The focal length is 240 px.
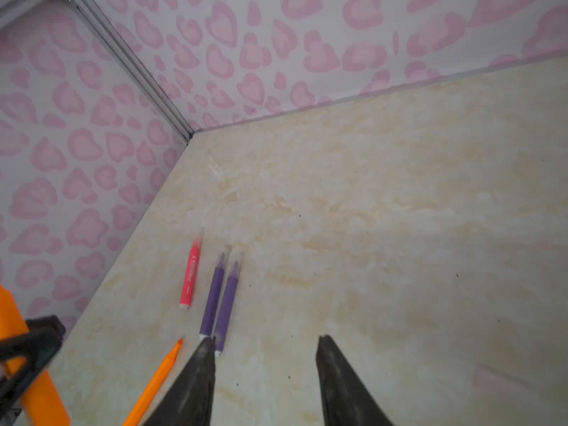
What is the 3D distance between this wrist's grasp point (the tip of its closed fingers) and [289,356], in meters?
0.21

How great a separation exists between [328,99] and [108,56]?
55.0 centimetres

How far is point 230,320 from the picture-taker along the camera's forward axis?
1.074 feet

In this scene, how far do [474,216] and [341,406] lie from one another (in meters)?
0.29

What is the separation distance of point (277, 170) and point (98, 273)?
52.0 centimetres

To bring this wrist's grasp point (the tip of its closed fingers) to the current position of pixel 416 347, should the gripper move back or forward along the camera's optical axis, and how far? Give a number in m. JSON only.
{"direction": "forward", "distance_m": 0.144}

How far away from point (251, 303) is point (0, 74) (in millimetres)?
617

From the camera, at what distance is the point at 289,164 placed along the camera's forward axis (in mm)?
451

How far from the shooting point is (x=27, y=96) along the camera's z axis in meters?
0.44

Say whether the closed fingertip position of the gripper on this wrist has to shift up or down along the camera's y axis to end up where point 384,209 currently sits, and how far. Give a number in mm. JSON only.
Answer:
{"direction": "up", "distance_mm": 55}

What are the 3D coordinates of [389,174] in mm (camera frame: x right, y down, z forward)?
(149, -51, 353)

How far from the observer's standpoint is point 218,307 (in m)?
0.34

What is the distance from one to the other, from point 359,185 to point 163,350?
0.37 metres

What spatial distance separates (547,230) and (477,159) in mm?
103

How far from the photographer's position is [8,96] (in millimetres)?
418

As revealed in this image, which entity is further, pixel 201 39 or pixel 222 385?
pixel 201 39

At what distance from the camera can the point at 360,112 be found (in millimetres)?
448

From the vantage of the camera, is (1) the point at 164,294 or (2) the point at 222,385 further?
(1) the point at 164,294

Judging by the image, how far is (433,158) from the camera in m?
0.34

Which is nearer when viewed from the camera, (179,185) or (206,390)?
(206,390)

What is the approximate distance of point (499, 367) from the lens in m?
0.21

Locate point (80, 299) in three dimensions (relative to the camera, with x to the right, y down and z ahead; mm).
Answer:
(-493, 196, 534)

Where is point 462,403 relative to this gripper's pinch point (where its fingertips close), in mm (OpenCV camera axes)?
(154, 96, 114)

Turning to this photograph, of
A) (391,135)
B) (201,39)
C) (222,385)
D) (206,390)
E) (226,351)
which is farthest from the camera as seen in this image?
(201,39)

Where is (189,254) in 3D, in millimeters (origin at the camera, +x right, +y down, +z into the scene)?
(-169, 69, 410)

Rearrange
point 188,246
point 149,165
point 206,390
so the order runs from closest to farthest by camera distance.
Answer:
1. point 206,390
2. point 188,246
3. point 149,165

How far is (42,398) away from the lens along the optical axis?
131 millimetres
